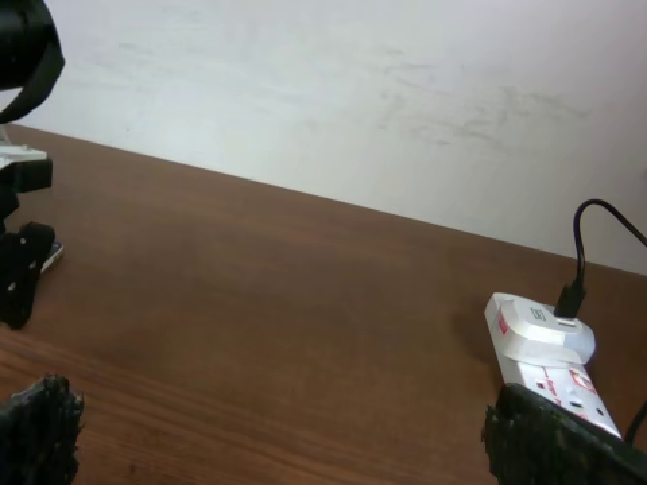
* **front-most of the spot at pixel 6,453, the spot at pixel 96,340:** spot at pixel 6,453
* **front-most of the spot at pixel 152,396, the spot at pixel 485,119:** spot at pixel 152,396
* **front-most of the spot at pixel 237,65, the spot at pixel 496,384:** spot at pixel 496,384
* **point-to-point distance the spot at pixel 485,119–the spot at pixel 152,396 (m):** 0.49
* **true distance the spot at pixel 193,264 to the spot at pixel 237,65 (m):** 0.29
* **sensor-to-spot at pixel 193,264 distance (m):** 0.41
